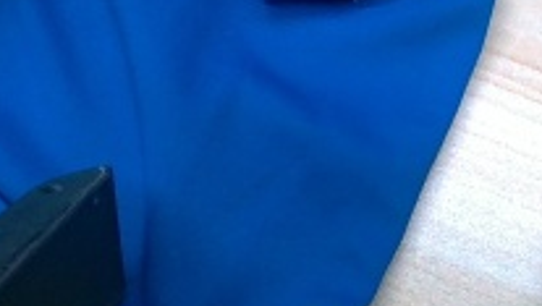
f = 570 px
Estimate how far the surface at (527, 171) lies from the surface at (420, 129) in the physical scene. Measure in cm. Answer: I get 2.7 cm.
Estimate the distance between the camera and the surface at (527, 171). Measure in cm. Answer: Depth: 10.7 cm.
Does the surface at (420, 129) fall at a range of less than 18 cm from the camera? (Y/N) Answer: Y
